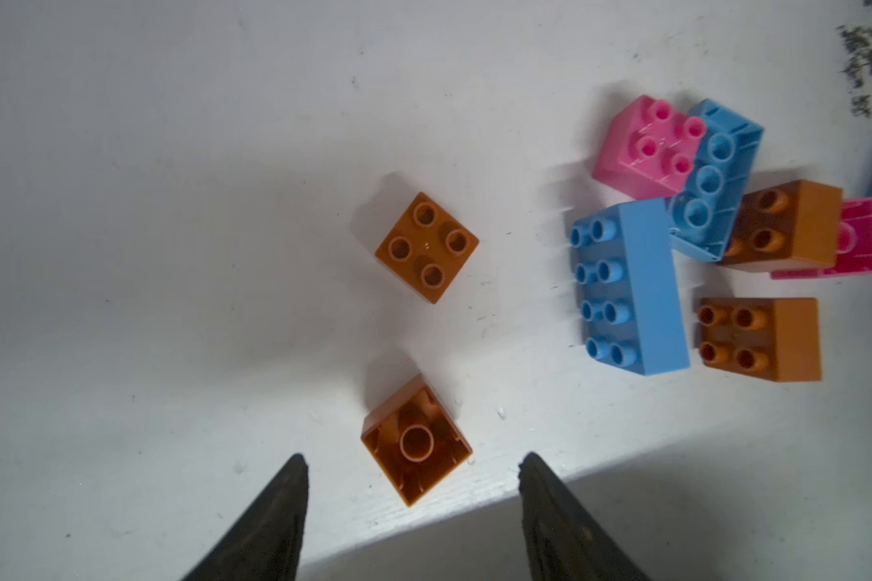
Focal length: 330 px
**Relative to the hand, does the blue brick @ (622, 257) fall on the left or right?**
right

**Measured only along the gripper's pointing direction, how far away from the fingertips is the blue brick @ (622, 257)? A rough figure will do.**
6 cm

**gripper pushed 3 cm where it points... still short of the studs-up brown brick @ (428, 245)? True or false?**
true

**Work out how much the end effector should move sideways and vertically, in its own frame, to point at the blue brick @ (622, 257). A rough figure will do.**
right 8 cm; up 4 cm

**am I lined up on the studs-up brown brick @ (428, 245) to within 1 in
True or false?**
false

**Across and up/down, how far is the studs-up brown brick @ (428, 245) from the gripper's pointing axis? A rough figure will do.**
right 1 cm; up 4 cm

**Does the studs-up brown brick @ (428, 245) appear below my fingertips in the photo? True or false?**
false

